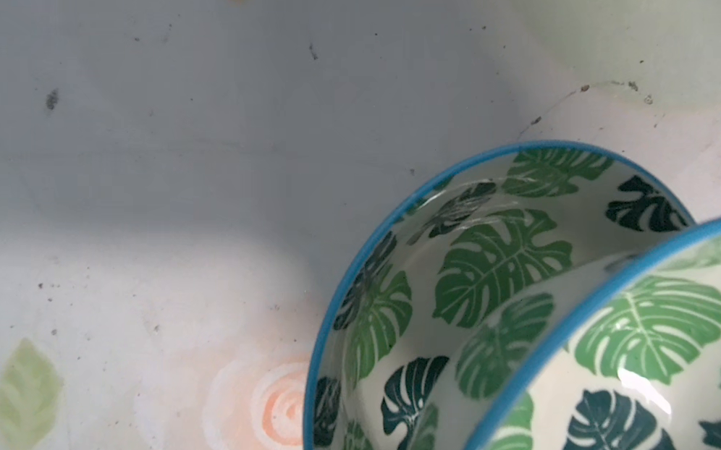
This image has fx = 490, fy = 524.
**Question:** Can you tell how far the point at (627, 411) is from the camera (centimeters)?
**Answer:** 14.0 centimeters.

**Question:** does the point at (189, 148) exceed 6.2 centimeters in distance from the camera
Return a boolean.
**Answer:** True

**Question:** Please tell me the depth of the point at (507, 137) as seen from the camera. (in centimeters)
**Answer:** 16.6 centimeters.

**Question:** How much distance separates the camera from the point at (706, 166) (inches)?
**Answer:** 7.3 inches.

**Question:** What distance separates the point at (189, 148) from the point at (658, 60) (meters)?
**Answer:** 0.168 meters.

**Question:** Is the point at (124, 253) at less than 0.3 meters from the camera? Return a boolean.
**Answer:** True

